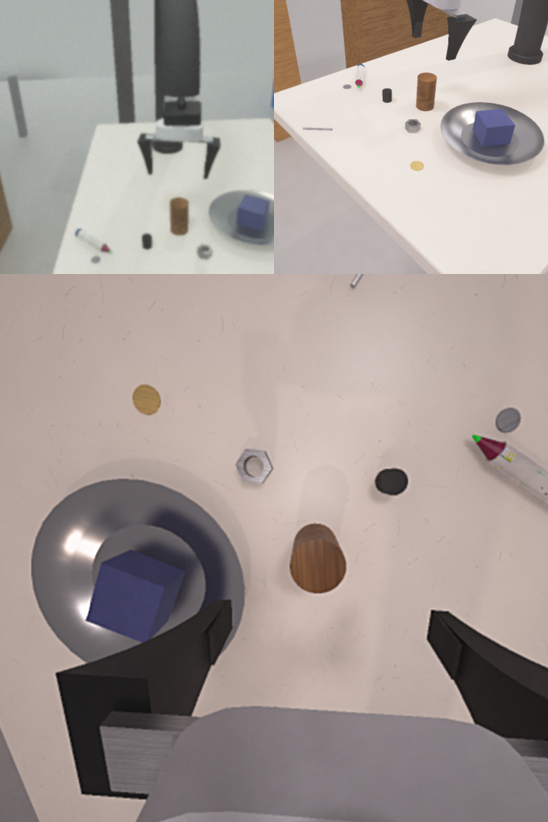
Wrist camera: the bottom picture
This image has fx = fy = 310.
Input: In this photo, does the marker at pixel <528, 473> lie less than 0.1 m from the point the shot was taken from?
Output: no
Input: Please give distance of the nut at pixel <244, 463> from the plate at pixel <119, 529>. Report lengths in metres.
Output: 0.126 m or so.
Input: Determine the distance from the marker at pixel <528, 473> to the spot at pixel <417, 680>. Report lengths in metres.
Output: Close to 0.206 m.
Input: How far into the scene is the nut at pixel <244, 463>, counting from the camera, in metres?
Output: Roughly 0.253 m.
